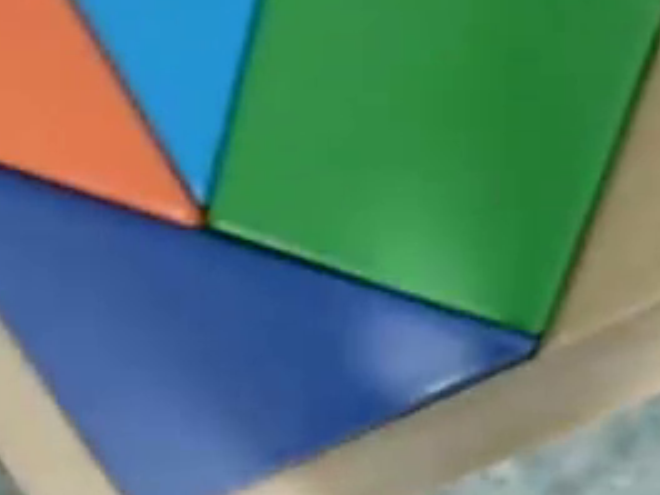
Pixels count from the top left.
How far does pixel [506, 271] lie from the point of view of this shot?
1: 0.074 metres
2: 0.171 metres
3: 0.112 metres
3
How far does pixel [413, 83] lie from the point of view of this shot?
1: 0.108 metres
2: 0.062 metres
1
How far does pixel [496, 131] lie from the point of view of this shot?
1: 0.108 metres
2: 0.054 metres
1
How far does pixel [203, 368] lie from the point of view of this shot?
1: 0.259 metres
2: 0.124 metres
3: 0.538 metres
4: 1.119 metres
2
How far does pixel [41, 263] lie from the point of view of this shot?
1: 0.384 metres
2: 0.218 metres
3: 0.123 metres
4: 0.070 metres
3
How far does pixel [436, 226] lie from the point of view of this shot?
1: 0.051 metres
2: 0.076 metres
3: 0.112 metres
4: 0.166 metres
3
Can you tell if pixel [628, 251] is more than 0.2 metres away from the camera?
1: No
2: Yes
1
How far from pixel [203, 368] is pixel [41, 263]?
1: 0.036 metres
2: 0.020 metres
2
